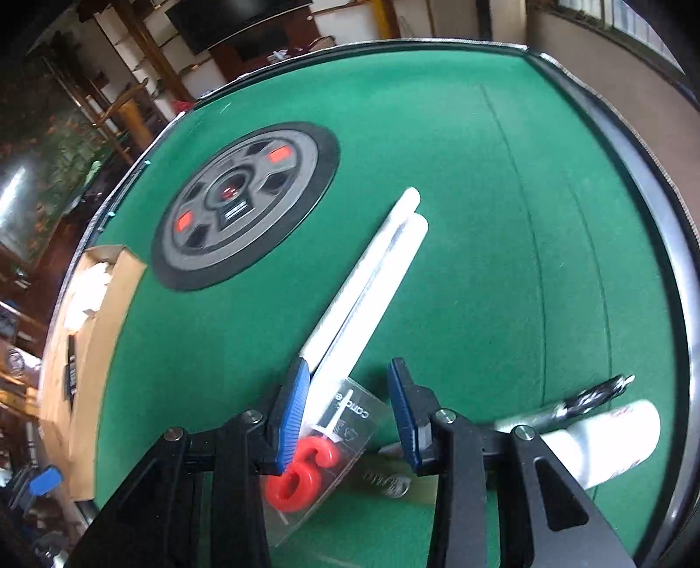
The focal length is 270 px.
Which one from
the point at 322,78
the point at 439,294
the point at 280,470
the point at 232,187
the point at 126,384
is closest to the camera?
the point at 280,470

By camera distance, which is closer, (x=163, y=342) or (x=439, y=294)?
(x=439, y=294)

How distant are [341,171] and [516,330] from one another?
18.2 cm

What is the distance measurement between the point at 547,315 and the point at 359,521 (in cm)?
15.2

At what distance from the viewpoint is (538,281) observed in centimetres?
13.2

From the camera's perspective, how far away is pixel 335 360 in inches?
5.15

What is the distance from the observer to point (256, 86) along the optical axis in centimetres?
44.1

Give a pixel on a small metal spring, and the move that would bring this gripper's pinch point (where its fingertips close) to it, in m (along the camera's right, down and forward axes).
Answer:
(390, 481), offset (0.019, 0.055, -0.021)

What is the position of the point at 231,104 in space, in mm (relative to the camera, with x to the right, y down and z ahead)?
(-247, -403, 425)

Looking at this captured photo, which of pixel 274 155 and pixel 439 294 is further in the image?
pixel 274 155

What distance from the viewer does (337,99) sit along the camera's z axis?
287 millimetres

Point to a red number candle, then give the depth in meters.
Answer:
[306, 476], 0.100 meters

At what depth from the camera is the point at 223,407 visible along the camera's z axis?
0.151 meters

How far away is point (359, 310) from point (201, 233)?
0.611ft

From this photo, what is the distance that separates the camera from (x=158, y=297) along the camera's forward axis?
0.215 m

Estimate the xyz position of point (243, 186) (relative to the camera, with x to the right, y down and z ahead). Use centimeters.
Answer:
(-10.6, -11.0, 24.4)

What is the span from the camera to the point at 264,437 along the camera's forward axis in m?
0.070

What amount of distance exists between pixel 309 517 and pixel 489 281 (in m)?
0.169

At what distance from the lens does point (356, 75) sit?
1.052 feet

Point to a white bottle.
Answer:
(613, 441)
